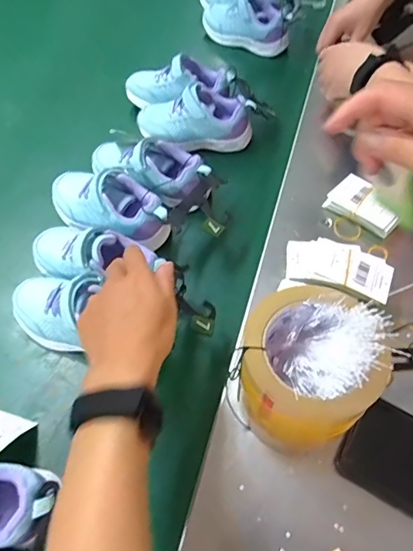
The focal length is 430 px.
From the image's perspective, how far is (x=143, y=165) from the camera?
53.7 cm

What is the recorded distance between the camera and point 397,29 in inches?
29.65

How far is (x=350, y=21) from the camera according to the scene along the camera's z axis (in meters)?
0.662

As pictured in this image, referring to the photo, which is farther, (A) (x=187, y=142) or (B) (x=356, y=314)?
(A) (x=187, y=142)

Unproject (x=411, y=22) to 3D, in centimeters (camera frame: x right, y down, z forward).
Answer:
(34.8, -43.0, 73.8)

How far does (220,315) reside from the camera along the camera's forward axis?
0.495 meters

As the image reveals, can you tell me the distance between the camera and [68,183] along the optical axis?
1.825 ft

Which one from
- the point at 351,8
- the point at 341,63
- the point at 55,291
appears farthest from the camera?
the point at 351,8

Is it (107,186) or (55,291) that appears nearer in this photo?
(55,291)

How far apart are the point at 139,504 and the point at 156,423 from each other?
0.165 ft

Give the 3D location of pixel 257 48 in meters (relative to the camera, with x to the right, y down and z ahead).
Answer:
(0.090, -0.401, 0.766)

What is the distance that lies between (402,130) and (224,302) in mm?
278

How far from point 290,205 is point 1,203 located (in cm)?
42.8

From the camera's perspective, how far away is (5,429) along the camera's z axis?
16.09 inches

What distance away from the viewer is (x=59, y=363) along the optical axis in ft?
1.541

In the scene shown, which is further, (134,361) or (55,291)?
(55,291)

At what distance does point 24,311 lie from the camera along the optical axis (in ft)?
1.511

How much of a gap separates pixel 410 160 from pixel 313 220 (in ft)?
0.890

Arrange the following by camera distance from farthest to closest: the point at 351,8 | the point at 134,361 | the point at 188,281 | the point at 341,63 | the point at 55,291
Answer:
the point at 351,8 → the point at 341,63 → the point at 188,281 → the point at 55,291 → the point at 134,361

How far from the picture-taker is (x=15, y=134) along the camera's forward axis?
671 mm

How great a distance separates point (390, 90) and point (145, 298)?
22.0 centimetres

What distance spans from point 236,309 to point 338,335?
0.623 feet

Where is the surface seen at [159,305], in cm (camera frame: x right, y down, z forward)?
(-3.8, 2.4, 34.9)
